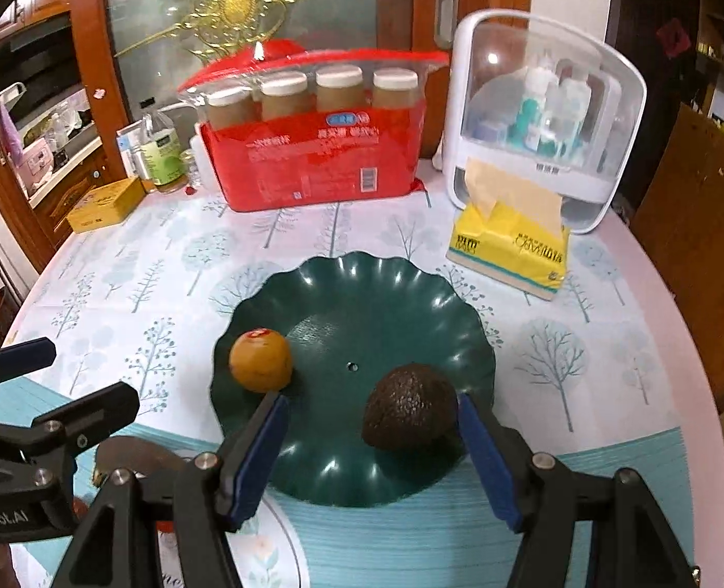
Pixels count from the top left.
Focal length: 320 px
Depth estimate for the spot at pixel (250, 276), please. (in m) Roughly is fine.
about 0.35 meters
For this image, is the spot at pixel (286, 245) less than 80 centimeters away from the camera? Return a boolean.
true
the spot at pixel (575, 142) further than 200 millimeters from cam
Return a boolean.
true
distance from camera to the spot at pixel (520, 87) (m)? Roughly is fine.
about 0.35 meters
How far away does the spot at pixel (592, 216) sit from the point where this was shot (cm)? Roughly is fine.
about 37 centimeters
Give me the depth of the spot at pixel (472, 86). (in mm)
about 301 millimeters
